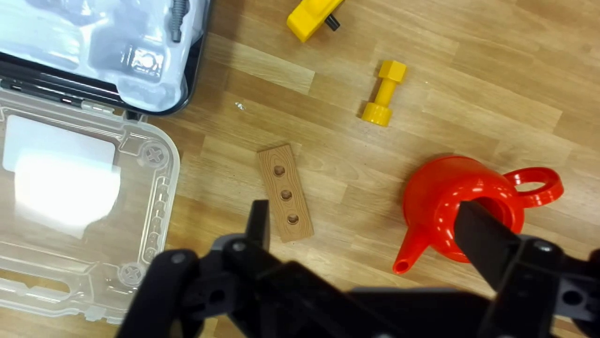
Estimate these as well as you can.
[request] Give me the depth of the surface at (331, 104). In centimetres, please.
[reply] 38.6 cm.
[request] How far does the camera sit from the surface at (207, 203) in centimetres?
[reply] 41.0 cm from the camera.
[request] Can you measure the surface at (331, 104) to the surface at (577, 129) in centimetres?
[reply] Looks like 28.5 cm.
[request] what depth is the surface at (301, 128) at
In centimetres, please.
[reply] 39.1 cm, roughly.
